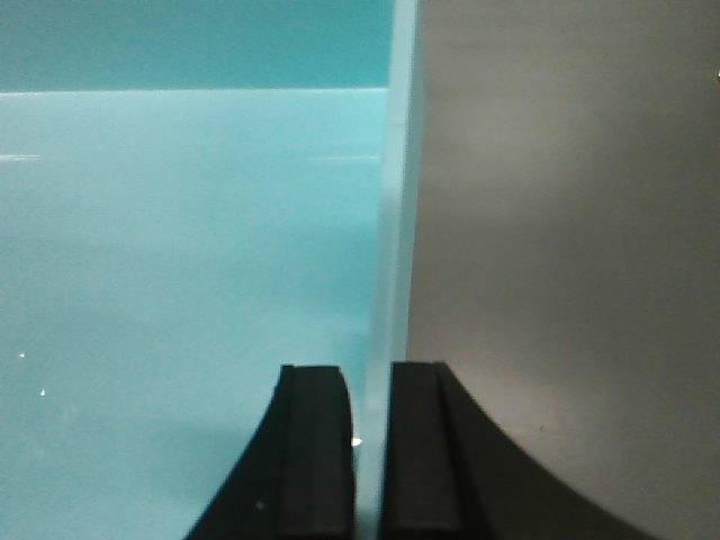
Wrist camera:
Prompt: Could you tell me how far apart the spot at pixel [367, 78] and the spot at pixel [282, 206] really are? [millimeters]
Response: 60 millimeters

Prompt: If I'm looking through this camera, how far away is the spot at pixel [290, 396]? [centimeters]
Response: 10.0 centimeters

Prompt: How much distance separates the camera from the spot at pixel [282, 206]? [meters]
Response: 0.213 meters

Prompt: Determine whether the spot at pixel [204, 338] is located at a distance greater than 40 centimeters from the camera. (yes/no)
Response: No

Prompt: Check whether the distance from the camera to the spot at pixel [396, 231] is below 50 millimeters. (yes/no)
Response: No

